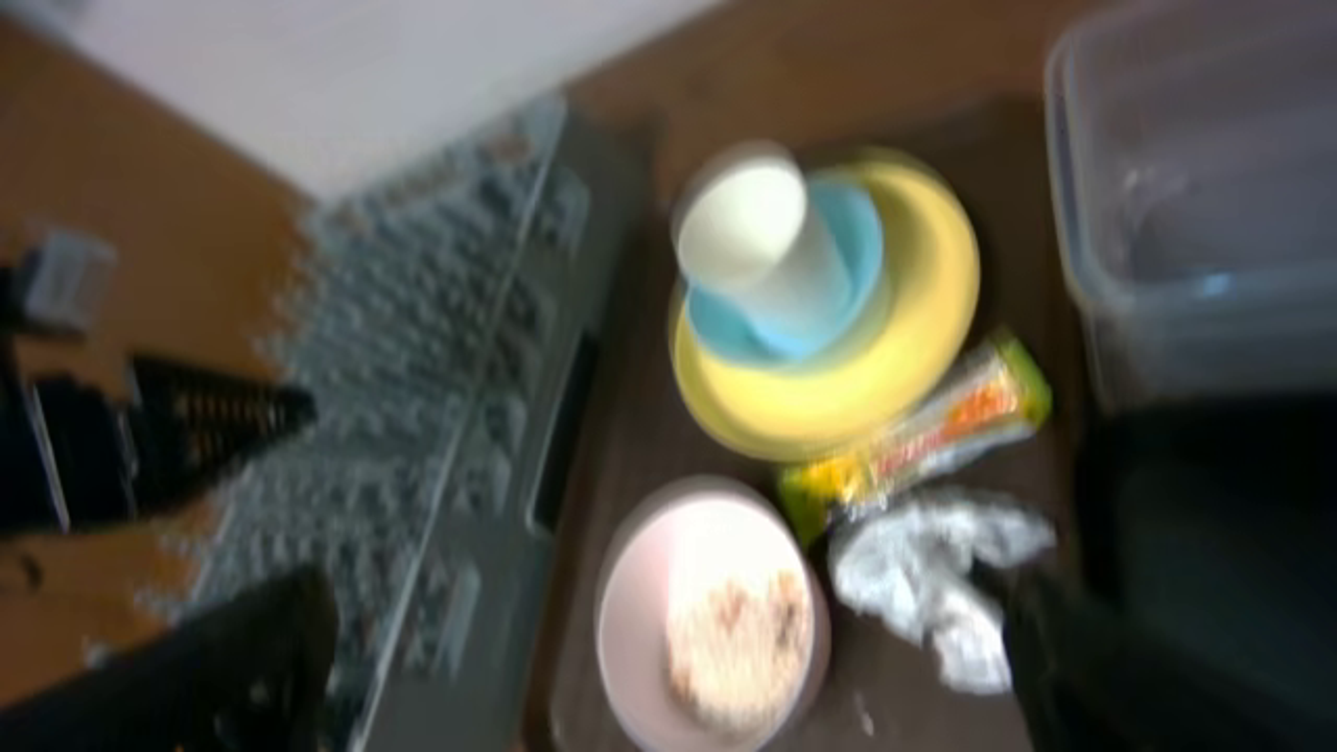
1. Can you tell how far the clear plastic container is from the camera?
12.1 inches
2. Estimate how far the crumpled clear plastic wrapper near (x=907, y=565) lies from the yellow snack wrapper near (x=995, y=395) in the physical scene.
3.4 inches
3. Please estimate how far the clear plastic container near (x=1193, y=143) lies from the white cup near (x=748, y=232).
8.2 inches
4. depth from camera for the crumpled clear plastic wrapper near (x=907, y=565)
11.4 inches
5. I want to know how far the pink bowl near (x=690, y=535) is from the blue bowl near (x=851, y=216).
7.5 inches
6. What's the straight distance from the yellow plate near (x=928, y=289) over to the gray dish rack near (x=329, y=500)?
21.3 inches
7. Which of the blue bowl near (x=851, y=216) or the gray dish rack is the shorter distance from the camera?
the blue bowl
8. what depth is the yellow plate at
14.2 inches
